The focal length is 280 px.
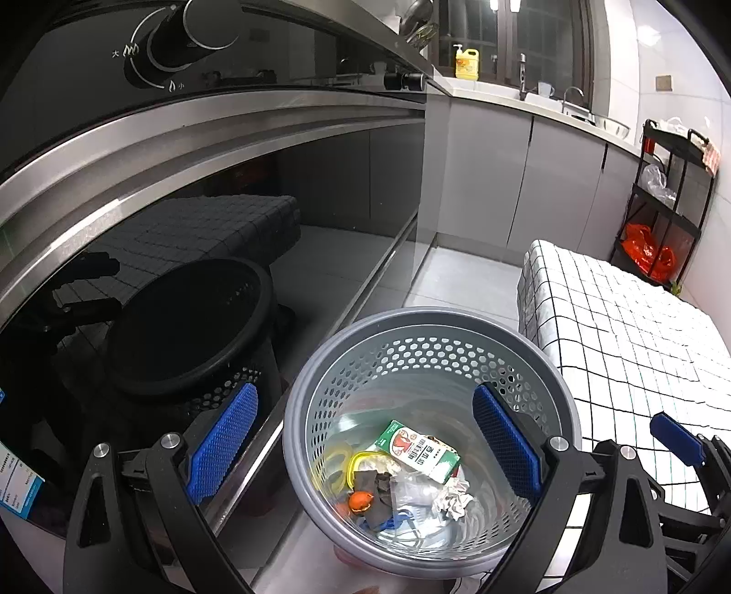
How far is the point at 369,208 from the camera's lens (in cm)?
41.9

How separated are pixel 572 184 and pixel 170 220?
133.3 centimetres

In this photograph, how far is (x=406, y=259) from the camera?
771 mm

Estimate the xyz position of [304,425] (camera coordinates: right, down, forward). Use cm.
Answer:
(-5.1, 9.8, 21.5)

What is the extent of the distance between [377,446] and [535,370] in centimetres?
26.1

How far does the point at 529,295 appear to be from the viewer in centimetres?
45.7

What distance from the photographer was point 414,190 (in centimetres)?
65.9

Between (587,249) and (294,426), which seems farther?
(587,249)

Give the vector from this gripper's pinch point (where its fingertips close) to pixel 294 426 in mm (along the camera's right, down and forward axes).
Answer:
(-55, 58, 68)

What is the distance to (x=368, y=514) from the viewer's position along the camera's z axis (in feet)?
1.016

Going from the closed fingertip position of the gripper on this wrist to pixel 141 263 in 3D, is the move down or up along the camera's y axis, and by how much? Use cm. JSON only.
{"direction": "up", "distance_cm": 6.0}

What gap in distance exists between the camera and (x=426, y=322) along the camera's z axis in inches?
12.26

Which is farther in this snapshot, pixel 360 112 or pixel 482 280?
pixel 482 280

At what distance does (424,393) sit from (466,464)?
0.160 meters

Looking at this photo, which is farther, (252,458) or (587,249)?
(587,249)

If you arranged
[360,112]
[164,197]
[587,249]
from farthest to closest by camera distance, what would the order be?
[587,249], [360,112], [164,197]

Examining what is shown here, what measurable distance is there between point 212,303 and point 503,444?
21.0 cm

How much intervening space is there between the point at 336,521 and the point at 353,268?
1.132ft

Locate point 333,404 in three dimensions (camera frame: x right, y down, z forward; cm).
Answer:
(-3.6, 10.7, 29.2)

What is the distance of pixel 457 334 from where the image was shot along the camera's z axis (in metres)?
0.313

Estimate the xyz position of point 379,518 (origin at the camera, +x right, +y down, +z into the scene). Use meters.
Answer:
(0.019, 0.291, 0.305)

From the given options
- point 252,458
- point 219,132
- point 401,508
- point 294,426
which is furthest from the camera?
point 401,508

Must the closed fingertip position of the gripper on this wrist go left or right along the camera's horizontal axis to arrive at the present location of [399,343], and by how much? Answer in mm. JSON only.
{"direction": "right", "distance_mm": 39}

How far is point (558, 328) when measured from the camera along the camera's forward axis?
1.042ft

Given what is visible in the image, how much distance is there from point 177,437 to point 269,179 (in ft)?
0.649

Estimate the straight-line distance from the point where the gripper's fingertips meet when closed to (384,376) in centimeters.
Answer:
22.4

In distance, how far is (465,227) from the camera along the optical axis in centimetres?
123.0
